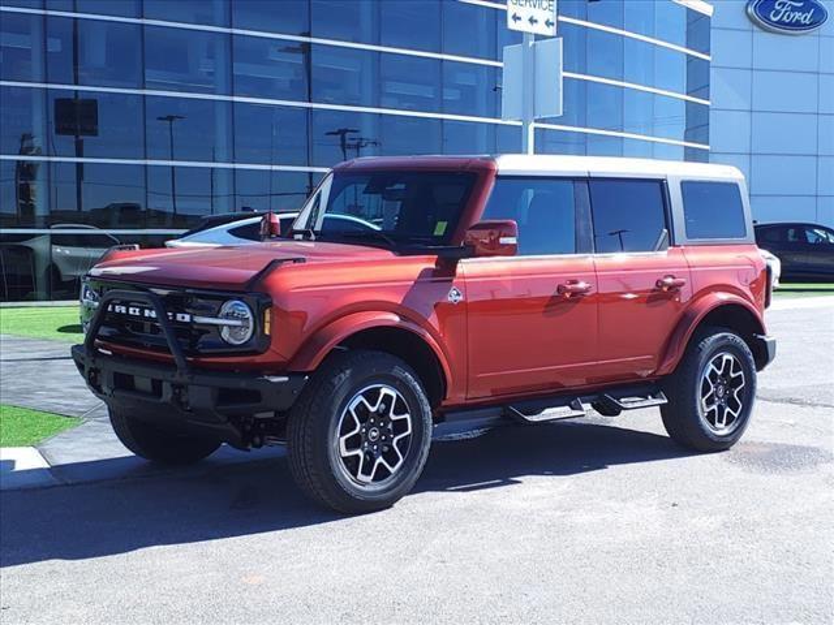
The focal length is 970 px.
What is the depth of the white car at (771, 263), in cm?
755.1
